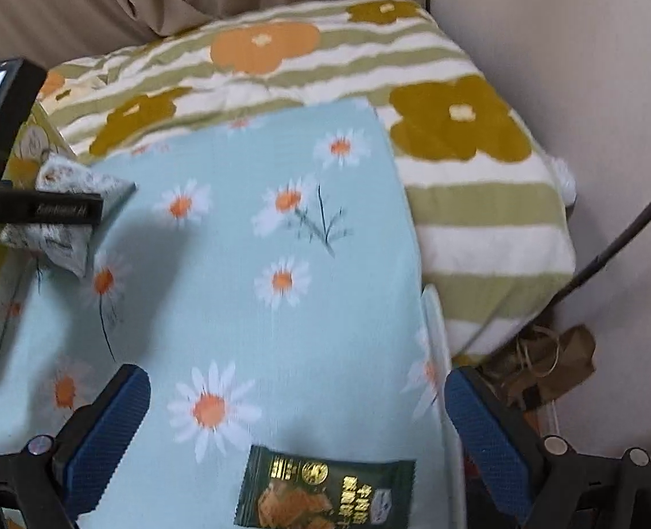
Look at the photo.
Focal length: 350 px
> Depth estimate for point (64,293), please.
25.1 cm
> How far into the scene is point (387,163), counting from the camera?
27.8 cm
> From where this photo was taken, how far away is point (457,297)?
47.4 cm
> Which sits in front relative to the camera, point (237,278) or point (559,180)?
point (237,278)
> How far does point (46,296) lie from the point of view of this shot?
25.1 cm
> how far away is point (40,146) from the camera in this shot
28.4 cm
